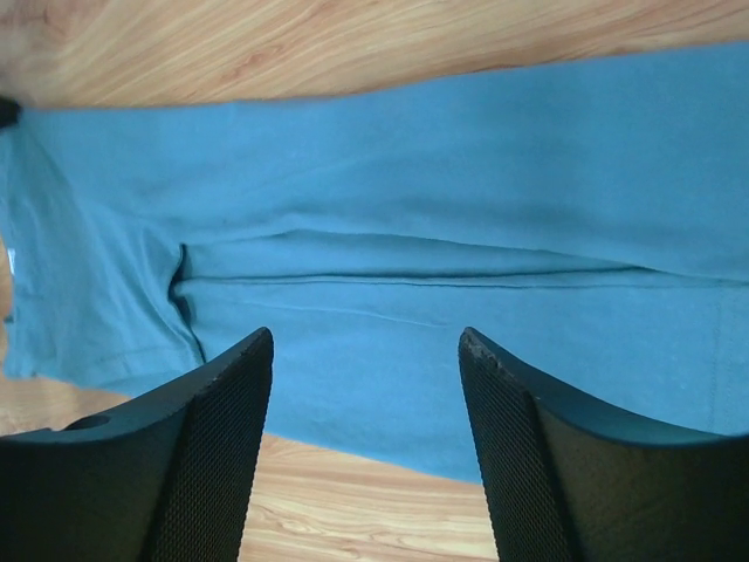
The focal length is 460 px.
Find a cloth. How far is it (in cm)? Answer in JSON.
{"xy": [468, 212], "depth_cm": 26.7}
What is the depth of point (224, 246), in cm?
35.4
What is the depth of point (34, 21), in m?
0.393
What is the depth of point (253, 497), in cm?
40.5
